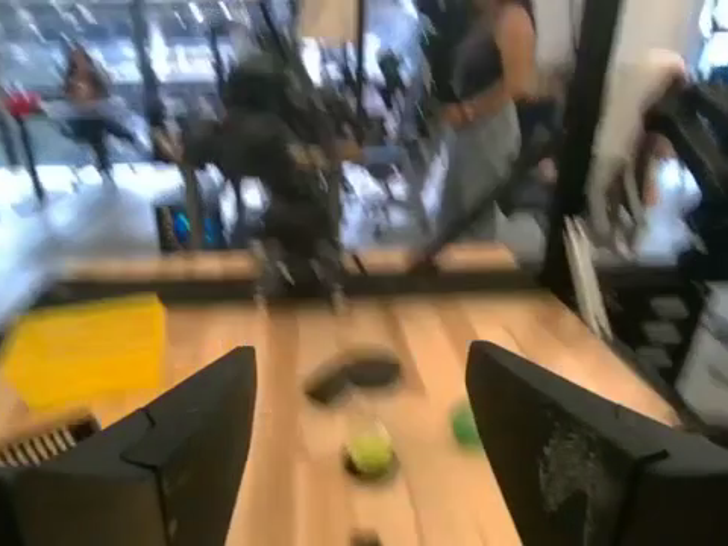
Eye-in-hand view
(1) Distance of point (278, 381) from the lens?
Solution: roughly 52.2 cm
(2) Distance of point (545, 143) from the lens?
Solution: roughly 64.4 cm
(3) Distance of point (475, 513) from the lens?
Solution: roughly 37.6 cm
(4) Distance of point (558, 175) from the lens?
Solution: roughly 66.1 cm
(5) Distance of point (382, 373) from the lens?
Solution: roughly 53.6 cm
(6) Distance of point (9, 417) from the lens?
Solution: roughly 45.2 cm
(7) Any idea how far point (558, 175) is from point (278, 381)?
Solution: roughly 44.4 cm
